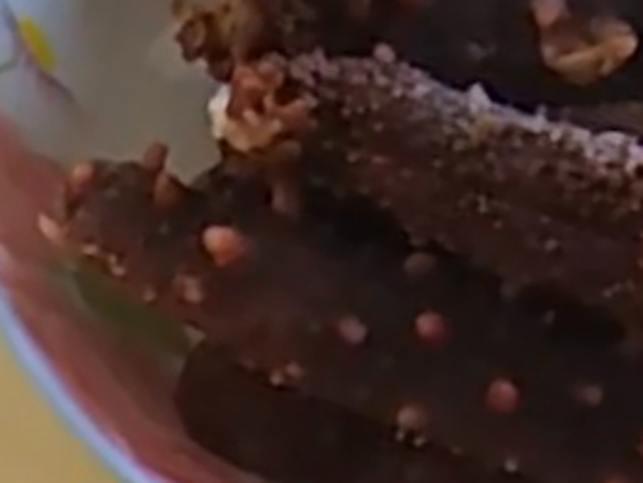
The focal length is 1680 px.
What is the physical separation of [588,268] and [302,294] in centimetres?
3.5

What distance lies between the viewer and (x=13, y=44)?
25.5cm

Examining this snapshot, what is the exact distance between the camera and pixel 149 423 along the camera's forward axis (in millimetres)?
227

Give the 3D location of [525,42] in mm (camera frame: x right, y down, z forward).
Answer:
(27, -26, 221)

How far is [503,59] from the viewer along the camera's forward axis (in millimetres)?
222

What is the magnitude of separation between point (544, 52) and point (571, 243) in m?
0.030

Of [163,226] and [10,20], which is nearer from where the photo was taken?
[163,226]

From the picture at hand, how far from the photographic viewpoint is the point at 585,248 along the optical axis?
0.205 meters

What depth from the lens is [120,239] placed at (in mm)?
218

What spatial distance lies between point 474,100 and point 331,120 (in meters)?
0.018

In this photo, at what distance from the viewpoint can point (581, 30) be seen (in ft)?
0.723

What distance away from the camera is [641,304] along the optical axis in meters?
0.204

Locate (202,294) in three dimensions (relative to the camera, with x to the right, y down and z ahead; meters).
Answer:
(-0.015, 0.007, 0.213)

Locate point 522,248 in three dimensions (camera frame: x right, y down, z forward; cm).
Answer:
(2.5, 0.1, 20.6)

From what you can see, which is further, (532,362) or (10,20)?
(10,20)

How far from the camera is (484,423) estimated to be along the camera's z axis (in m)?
0.209

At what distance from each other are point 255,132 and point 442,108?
24 mm

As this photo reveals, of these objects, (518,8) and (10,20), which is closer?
(518,8)

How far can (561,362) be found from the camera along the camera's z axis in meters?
0.206

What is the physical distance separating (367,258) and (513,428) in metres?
0.028
